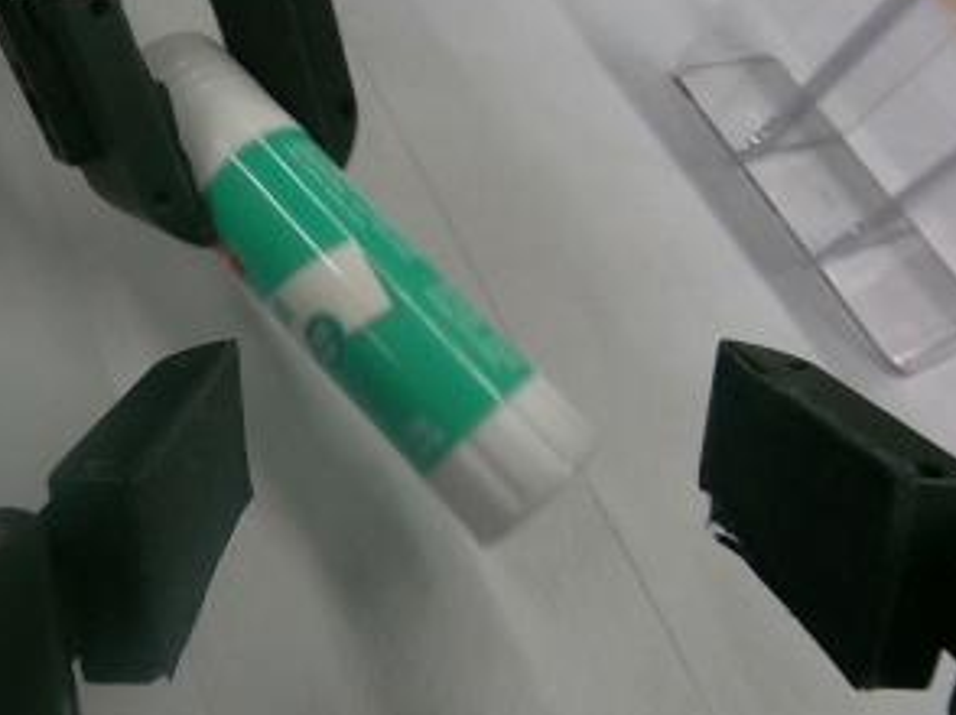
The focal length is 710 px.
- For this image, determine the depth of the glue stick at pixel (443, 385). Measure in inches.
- 4.1 inches, roughly.
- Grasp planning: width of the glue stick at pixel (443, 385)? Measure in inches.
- It measures about 0.9 inches.
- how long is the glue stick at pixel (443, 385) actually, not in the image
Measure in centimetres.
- Best guess, 8.6 centimetres.
